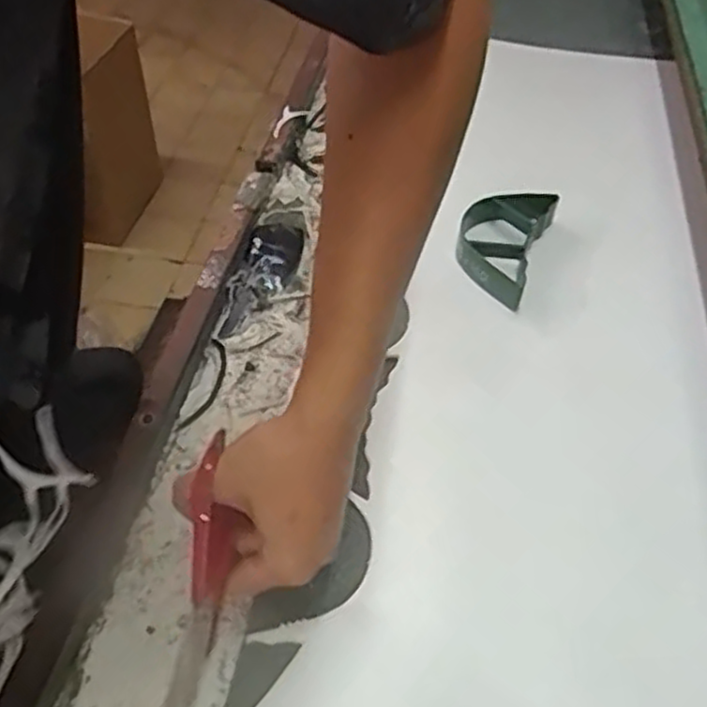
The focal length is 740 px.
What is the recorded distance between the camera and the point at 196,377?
0.638 m

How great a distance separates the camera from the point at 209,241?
2381 millimetres

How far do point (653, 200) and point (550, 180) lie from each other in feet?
0.375

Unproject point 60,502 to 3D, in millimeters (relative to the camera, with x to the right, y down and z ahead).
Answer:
(-146, 74, 368)

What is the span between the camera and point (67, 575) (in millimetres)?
512

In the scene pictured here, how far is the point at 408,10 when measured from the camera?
0.938 feet

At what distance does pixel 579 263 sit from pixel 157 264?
1775mm

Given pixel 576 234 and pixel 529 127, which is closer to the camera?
pixel 576 234

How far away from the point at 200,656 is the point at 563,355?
1.234ft

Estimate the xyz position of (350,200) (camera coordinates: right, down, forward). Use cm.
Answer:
(-0.2, -7.6, 36.6)

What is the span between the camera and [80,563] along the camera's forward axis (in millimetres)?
517

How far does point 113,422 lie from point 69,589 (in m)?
0.122

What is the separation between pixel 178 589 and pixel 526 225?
0.457m

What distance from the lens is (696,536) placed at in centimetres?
51.5

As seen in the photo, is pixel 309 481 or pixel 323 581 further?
pixel 323 581

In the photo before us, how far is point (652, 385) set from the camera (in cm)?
61.1

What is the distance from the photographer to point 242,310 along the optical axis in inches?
27.02

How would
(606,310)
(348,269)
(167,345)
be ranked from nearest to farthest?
(348,269)
(167,345)
(606,310)

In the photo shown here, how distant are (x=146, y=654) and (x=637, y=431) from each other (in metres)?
0.396

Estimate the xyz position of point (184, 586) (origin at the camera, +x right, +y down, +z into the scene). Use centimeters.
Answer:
(-11.7, 16.1, 51.1)

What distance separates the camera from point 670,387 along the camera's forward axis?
0.607 m

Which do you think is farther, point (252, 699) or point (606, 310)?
point (606, 310)

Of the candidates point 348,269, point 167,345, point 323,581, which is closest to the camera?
point 348,269
